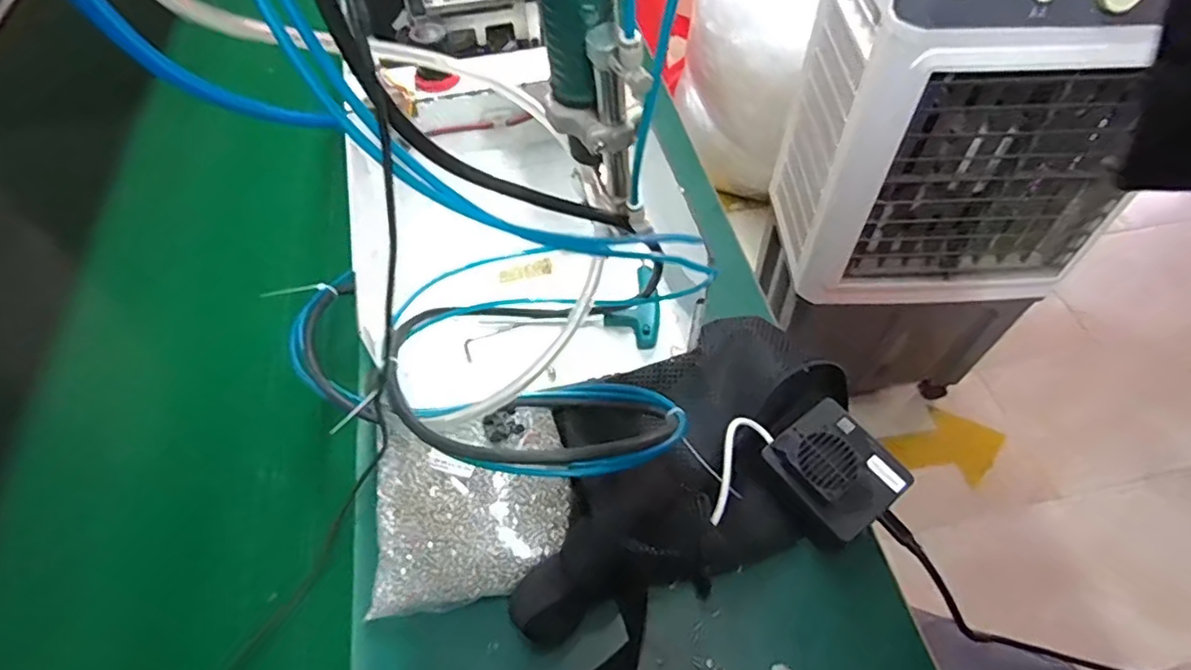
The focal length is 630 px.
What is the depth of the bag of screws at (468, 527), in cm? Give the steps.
Edges: (393, 416), (393, 616)
Real span ≈ 13.2 cm
Span in the image = 616 - 416 = 200 px
Distance from the camera = focal length × real span / span in the image = 630 × 13.2 / 200 = 41.6 cm
